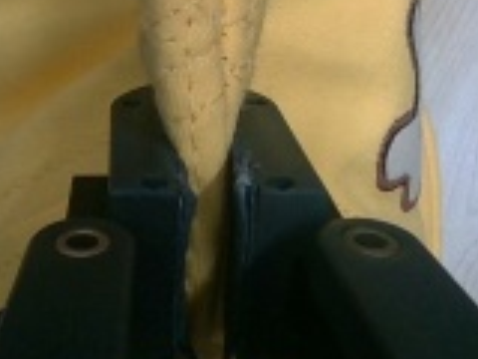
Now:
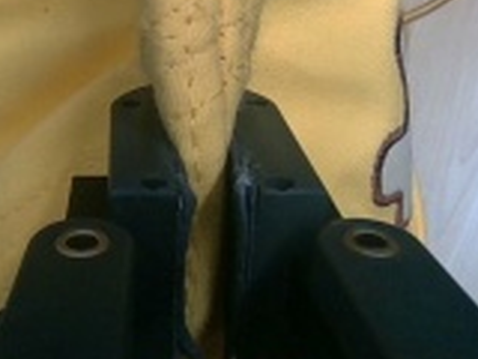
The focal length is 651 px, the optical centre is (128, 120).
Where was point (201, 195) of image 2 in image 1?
moved
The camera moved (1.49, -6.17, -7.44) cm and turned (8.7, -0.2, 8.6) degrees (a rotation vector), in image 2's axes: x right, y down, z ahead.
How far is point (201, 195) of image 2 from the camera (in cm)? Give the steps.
Match in image 1: it moved, so can't triangulate
Depth ≈ 9.0 cm
